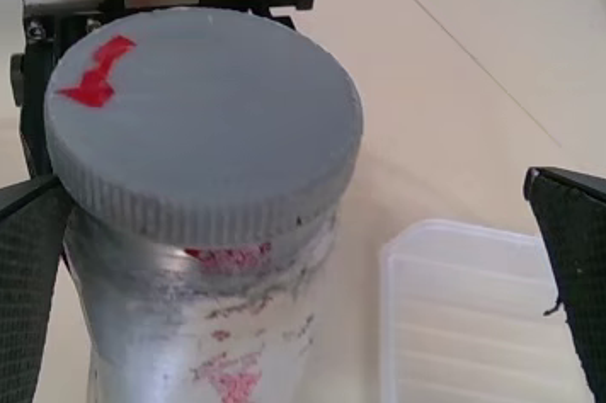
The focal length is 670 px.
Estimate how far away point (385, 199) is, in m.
0.361
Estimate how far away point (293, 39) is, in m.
0.115
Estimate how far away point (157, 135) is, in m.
0.094
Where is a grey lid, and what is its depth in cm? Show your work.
Pixel: (206, 126)
Endpoints: (46, 127), (361, 127)
Apparent size = 361 - 46 = 315 px
True size ≈ 4.6 cm
Depth = focal length × true size / apparent size = 670 × 4.6 / 315 = 9.8 cm
